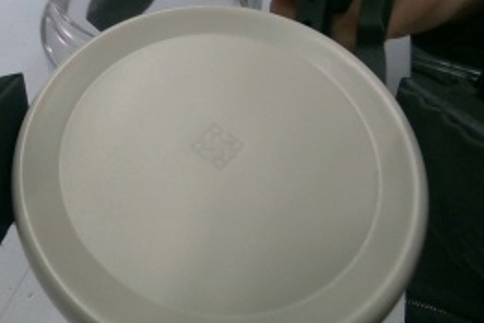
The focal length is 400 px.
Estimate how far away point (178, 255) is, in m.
0.07
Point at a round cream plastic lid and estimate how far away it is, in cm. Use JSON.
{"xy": [218, 179], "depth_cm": 7.8}
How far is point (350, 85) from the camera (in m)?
0.09
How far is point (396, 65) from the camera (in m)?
0.33
